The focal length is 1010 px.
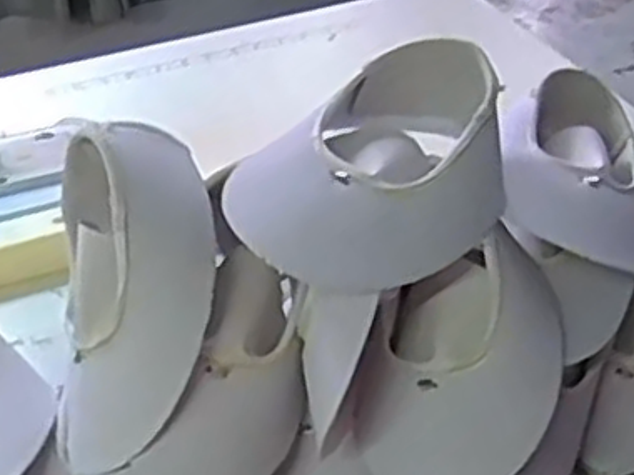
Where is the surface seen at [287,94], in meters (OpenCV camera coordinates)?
(-0.027, -0.135, 0.953)

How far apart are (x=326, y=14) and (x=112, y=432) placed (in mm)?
693

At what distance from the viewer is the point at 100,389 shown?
47.9cm

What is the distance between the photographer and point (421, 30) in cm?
103.3

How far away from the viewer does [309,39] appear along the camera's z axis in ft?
3.41

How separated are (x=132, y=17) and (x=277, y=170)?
1.84 metres

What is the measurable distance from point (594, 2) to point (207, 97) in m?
0.47

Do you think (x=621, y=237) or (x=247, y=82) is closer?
(x=621, y=237)

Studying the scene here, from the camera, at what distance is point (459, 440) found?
1.615ft

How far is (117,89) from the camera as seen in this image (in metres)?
0.97

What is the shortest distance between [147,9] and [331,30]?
126.0 centimetres

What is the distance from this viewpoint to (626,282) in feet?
1.66

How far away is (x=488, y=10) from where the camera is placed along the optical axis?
1.04 metres

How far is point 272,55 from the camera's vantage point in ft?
3.32

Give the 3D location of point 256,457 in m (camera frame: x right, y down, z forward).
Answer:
(-0.029, 0.105, 0.497)

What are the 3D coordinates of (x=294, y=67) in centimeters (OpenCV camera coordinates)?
(-2.2, -16.7, 99.0)

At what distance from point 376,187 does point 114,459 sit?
0.567 feet

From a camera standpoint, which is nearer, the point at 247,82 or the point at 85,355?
the point at 85,355

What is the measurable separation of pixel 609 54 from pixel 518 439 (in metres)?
0.64

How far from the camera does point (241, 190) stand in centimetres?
47.4
